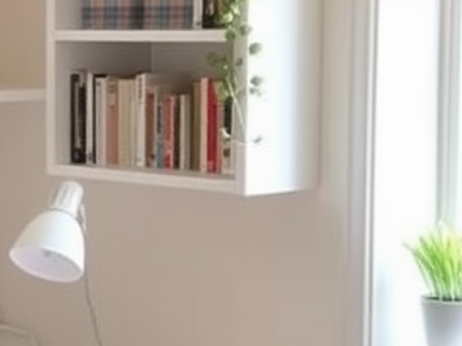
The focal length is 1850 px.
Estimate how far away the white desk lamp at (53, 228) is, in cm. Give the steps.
Edges: (64, 181), (63, 284)
True span ~ 19.0 cm
Apparent span = sqrt((64 - 63)**2 + (284 - 181)**2) = 103 px
Depth = focal length * true span / apparent span = 1850 * 19.0 / 103 = 341.3 cm
